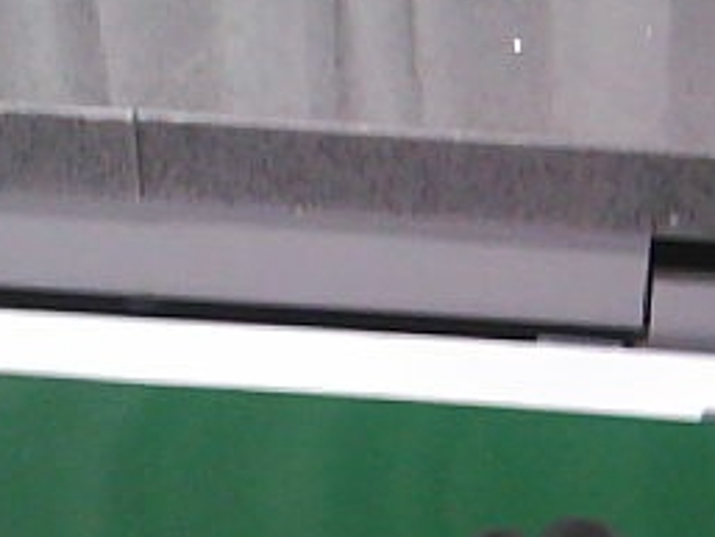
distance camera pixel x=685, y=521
0.35 m

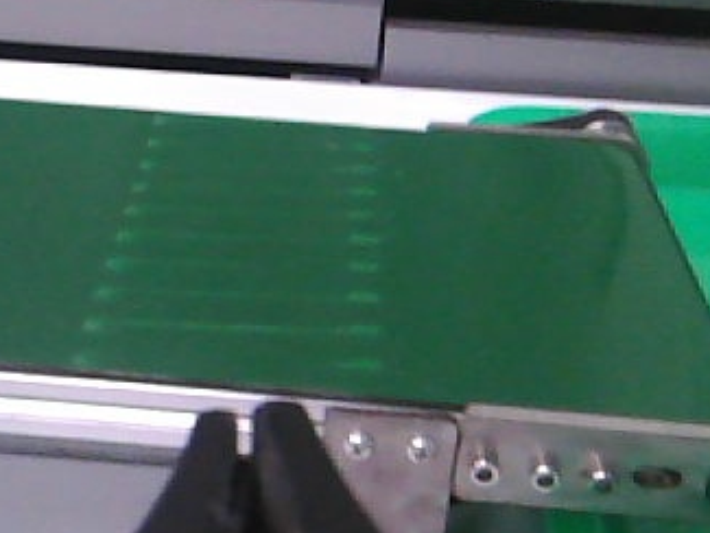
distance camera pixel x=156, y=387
0.27 m

